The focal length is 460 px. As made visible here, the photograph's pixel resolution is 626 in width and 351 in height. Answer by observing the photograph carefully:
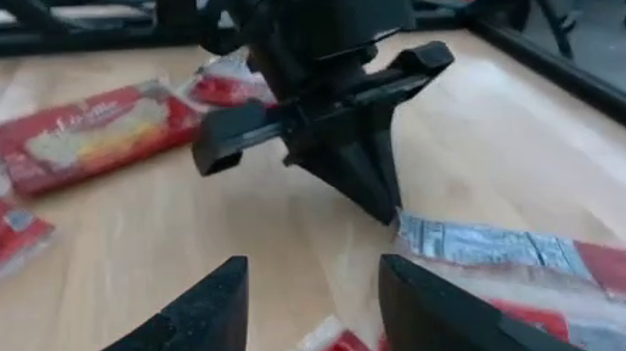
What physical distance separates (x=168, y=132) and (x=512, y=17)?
0.479 metres

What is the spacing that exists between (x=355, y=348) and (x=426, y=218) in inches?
4.45

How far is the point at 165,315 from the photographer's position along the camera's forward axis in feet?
0.232

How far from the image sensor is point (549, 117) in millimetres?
418

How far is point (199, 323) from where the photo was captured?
0.068 metres

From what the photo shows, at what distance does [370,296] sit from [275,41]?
5.93 inches

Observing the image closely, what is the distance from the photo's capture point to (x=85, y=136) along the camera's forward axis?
0.321 metres

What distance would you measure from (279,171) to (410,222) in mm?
98

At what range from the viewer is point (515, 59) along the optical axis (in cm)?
52.5

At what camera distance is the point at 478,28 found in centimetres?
58.5

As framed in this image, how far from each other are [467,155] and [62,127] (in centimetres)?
30.7

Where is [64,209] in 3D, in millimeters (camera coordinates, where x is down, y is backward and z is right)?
(21, -272, -157)

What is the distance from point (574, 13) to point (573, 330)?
365.1cm

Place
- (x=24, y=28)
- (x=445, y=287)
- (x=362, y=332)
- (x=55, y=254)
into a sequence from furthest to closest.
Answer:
(x=24, y=28)
(x=55, y=254)
(x=362, y=332)
(x=445, y=287)

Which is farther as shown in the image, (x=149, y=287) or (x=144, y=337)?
(x=149, y=287)

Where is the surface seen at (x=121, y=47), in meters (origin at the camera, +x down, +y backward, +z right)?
(-0.142, -0.491, -0.211)

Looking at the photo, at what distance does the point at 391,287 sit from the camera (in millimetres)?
97

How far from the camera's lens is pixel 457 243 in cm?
26.3

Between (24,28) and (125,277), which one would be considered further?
(24,28)

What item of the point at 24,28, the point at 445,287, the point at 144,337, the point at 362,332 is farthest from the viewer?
the point at 24,28

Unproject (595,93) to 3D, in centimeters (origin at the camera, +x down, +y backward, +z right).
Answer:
(-7.3, -43.6, 25.1)

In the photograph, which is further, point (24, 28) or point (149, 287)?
point (24, 28)

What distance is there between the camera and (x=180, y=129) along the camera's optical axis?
340mm
